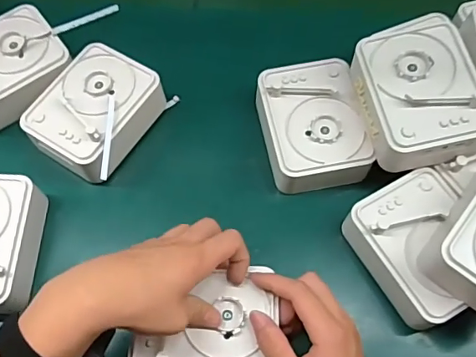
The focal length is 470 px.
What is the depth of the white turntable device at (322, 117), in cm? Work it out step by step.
Edges: (299, 63), (330, 187)
Actual size ≈ 13.1 cm
Size in pixels = √((330 - 299)² + (187 - 63)²) = 128 px
Distance = focal length · actual size / size in pixels = 470 · 13.1 / 128 = 48.1 cm
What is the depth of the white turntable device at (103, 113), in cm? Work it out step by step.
Edges: (137, 61), (53, 159)
Actual size ≈ 13.5 cm
Size in pixels = √((137 - 53)² + (159 - 61)²) = 129 px
Distance = focal length · actual size / size in pixels = 470 · 13.5 / 129 = 49.2 cm
